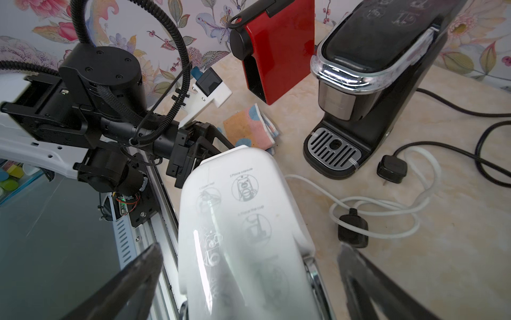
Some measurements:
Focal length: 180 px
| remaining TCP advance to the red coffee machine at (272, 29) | 39.1 cm |
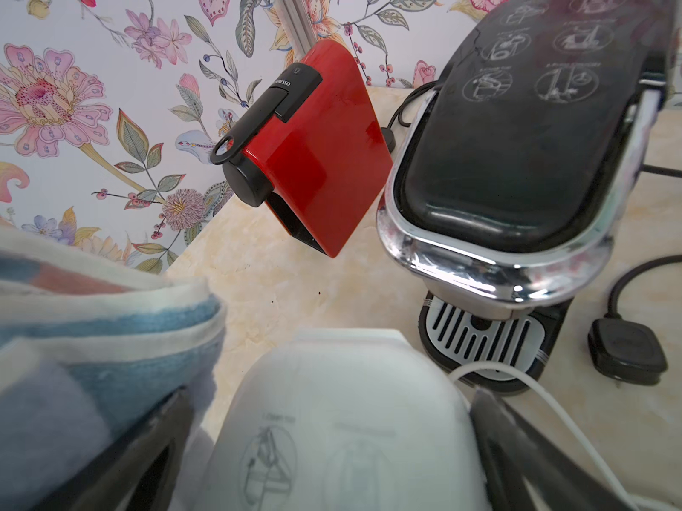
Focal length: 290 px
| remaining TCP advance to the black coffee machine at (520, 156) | 5.8 cm |
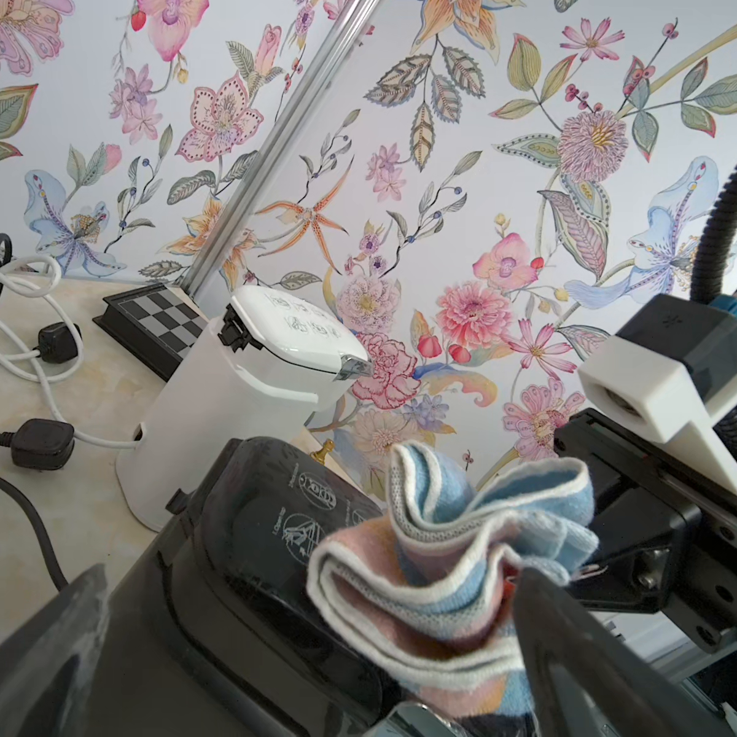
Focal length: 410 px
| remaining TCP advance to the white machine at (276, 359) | 25.2 cm |
